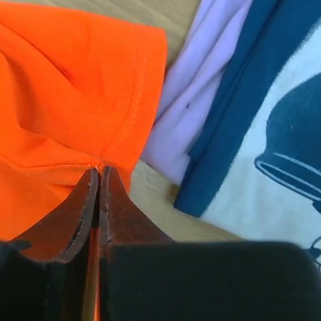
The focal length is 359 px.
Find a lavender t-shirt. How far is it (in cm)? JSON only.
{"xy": [221, 28], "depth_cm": 21.9}
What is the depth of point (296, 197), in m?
0.203
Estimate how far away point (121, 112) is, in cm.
20.3
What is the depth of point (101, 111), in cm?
20.4
